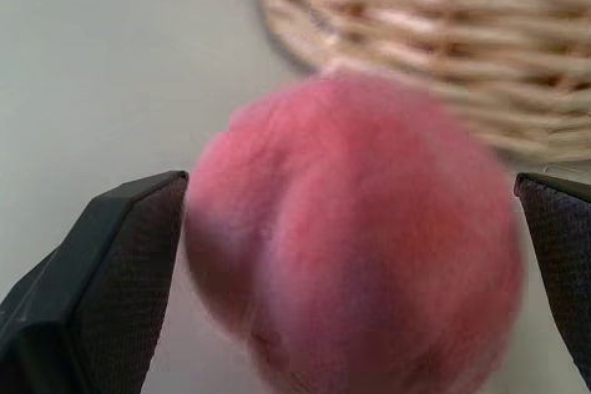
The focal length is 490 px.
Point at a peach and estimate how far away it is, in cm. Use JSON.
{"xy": [347, 251], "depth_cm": 7.3}
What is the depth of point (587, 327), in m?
0.08
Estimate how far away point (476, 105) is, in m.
0.14
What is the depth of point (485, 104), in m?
0.14
